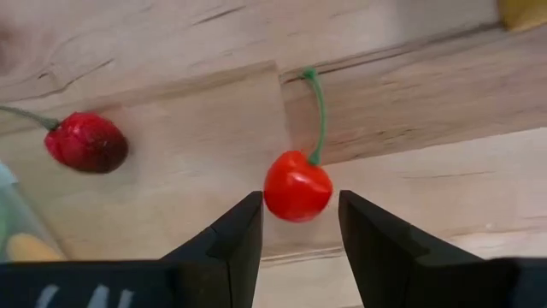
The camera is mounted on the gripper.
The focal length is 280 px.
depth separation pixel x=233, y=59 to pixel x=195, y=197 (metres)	0.023
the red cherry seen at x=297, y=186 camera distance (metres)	0.099
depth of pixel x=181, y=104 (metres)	0.101
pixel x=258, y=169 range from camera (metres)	0.112
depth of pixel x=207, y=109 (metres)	0.102
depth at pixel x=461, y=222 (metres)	0.127
